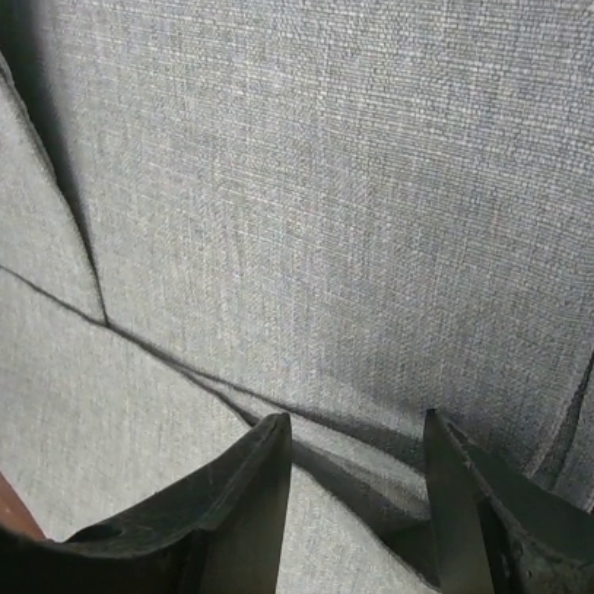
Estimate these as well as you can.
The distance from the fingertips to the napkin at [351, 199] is 2.2in.
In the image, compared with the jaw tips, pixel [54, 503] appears lower.
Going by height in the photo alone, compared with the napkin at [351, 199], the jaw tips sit lower.
